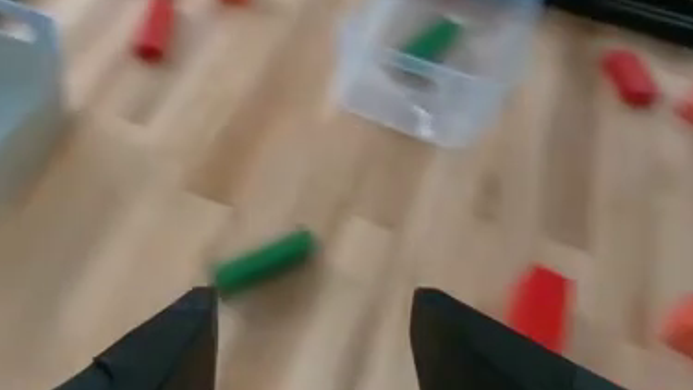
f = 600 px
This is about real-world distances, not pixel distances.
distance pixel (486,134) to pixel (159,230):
28.5cm
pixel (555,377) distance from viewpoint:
7.5cm
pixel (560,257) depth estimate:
46.0cm
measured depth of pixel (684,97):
60.5cm
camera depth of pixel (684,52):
65.0cm
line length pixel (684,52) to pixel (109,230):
58.5cm
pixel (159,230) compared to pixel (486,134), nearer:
pixel (159,230)
